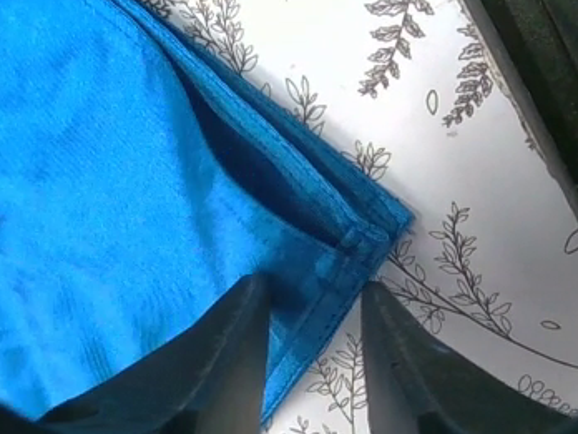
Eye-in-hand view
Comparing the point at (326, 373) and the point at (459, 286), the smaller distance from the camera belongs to the point at (459, 286).
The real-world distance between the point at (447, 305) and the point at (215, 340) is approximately 7.4 centimetres.
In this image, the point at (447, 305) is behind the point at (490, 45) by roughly 2.6 centimetres.
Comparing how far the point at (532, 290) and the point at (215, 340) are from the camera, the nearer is the point at (215, 340).
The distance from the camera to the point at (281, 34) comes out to 14.9 centimetres.
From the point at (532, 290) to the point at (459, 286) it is 1.7 centimetres.
